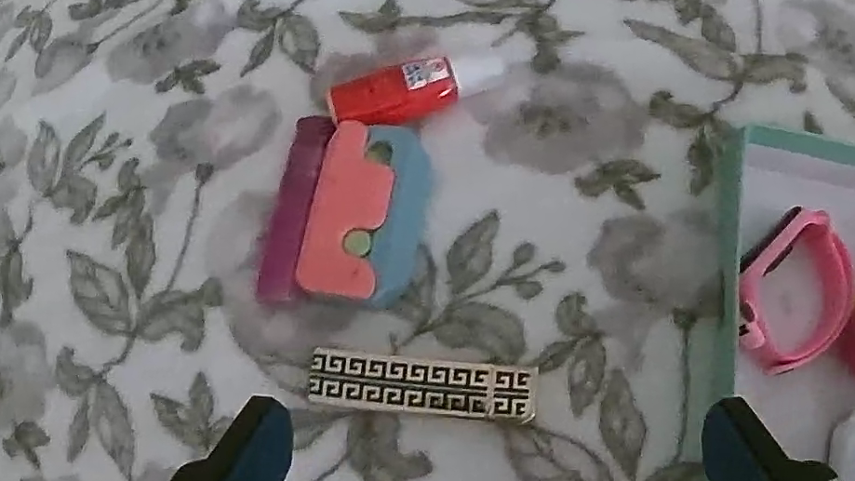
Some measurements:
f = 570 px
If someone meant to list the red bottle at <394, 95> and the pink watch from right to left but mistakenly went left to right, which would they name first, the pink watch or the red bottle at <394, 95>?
the red bottle
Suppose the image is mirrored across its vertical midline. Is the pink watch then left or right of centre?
left
